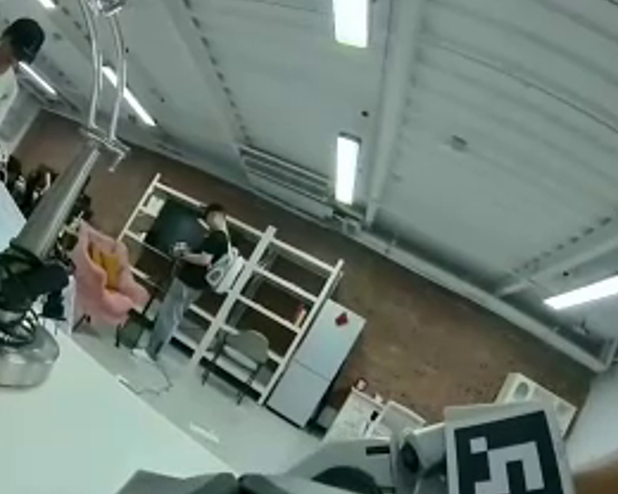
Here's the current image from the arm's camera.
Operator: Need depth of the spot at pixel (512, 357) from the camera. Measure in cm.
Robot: about 429.7 centimetres
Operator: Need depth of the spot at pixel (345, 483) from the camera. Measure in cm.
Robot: about 19.9 centimetres
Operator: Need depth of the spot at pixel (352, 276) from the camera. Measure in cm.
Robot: about 456.5 centimetres
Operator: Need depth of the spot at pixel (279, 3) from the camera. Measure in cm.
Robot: about 239.6 centimetres
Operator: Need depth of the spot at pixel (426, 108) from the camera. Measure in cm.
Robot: about 271.6 centimetres
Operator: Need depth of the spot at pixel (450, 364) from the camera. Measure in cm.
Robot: about 427.3 centimetres
